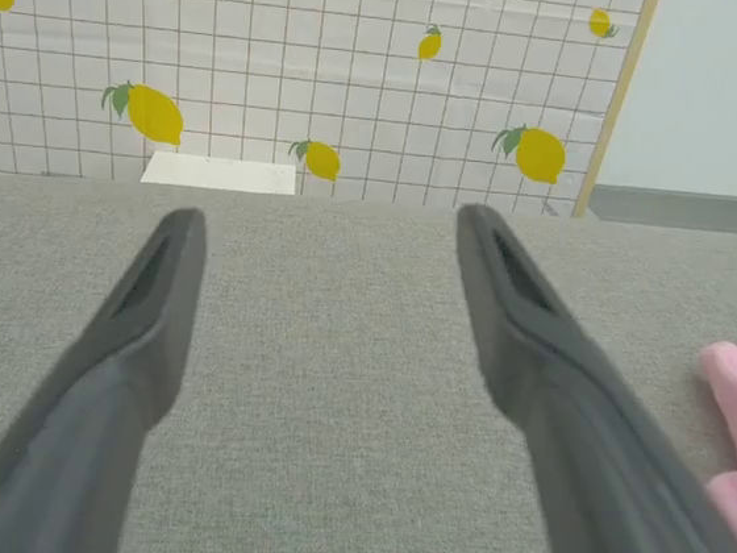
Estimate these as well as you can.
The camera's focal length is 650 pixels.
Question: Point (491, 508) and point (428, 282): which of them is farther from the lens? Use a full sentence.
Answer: Comparing point (428, 282) and point (491, 508), the more distant object is point (428, 282).

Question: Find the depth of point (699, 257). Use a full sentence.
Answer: In this image, the depth of point (699, 257) is roughly 18.6 inches.

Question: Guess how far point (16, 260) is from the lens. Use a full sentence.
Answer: The distance from the camera to point (16, 260) is 14.0 inches.

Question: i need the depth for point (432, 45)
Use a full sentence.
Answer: Relative to the camera, point (432, 45) sits at a depth of 33.3 inches.

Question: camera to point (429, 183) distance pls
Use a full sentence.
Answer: The camera depth at point (429, 183) is 38.1 inches.

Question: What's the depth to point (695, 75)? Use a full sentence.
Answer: Looking through the camera, point (695, 75) is about 42.9 inches away.

